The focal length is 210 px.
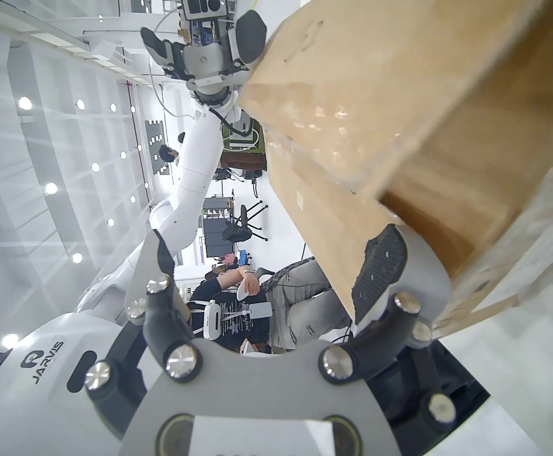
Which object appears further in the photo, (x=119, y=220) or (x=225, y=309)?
(x=119, y=220)

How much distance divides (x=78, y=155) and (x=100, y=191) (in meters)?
0.937

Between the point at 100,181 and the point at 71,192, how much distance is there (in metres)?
0.866

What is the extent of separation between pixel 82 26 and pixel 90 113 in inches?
69.01

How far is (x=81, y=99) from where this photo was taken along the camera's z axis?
4.273m

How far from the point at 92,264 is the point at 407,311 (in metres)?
6.242

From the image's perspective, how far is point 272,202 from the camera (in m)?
3.106

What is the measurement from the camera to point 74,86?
4057 mm

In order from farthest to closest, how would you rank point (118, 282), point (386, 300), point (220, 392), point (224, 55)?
point (118, 282) > point (224, 55) > point (386, 300) > point (220, 392)

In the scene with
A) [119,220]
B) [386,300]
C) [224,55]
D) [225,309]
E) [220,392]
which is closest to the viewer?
[220,392]

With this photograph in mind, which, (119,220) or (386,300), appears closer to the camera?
(386,300)

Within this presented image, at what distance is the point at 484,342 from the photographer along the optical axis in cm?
20.6

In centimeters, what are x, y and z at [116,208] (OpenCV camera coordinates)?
(-424.7, -35.0, 541.6)

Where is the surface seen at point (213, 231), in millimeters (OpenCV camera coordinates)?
(-1430, 233, 4908)

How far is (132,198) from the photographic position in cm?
608.5

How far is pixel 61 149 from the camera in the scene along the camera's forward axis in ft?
12.752

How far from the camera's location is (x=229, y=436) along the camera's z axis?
44mm

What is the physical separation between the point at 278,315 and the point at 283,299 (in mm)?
82

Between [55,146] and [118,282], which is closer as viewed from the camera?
[118,282]

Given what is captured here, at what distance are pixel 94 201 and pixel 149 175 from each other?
7.100 ft

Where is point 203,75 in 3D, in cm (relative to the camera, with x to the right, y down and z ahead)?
(-9.8, -20.5, 27.7)

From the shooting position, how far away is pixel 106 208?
16.515ft

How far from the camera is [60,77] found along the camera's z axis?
12.148ft
